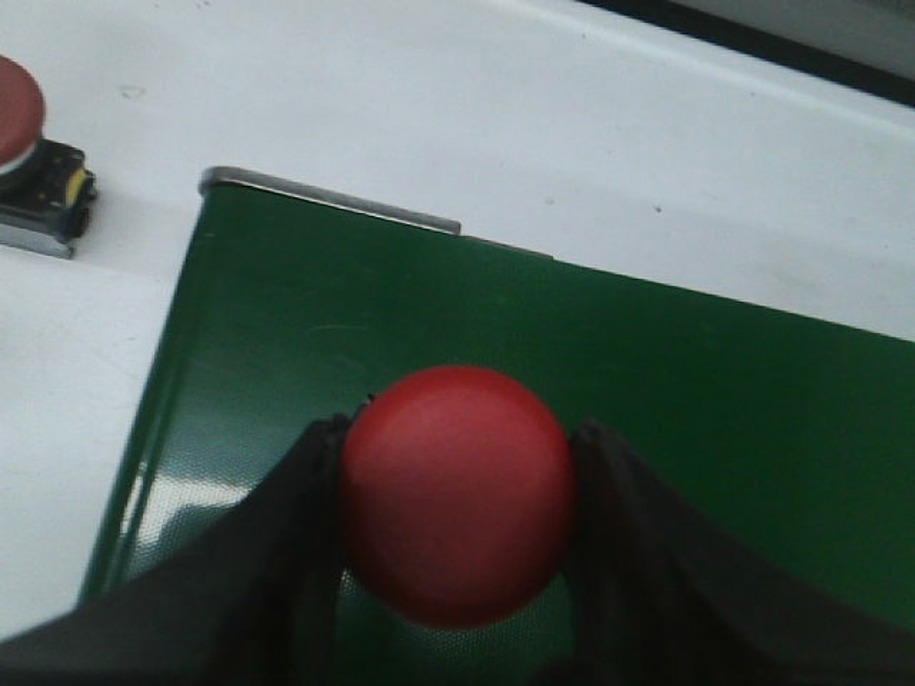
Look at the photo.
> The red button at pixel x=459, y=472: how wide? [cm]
About 3.7 cm.
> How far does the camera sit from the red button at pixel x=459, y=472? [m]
I'd say 0.108 m.
